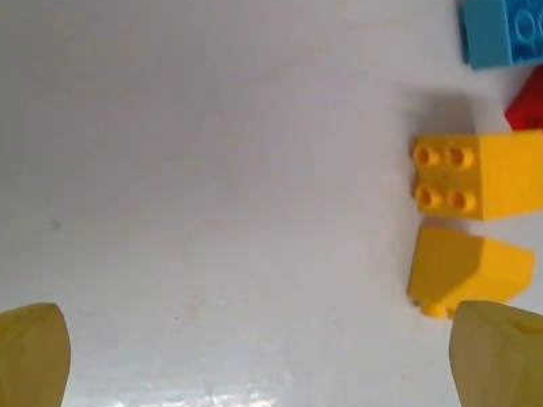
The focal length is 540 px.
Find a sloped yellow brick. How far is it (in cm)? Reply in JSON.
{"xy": [470, 266], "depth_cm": 19.3}
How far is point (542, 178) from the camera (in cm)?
20.8
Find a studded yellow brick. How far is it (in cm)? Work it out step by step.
Position in the image: (478, 176)
Opposite edges: (477, 136), (481, 220)
Apparent size = sqrt((481 - 477)^2 + (220 - 136)^2) = 84 px
Real size: about 3.0 cm
Distance = focal length * real size / apparent size = 540 * 3.0 / 84 = 19.3 cm
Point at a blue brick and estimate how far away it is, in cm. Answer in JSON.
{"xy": [528, 26], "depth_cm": 22.5}
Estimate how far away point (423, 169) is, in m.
0.213
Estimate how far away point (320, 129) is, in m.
0.195
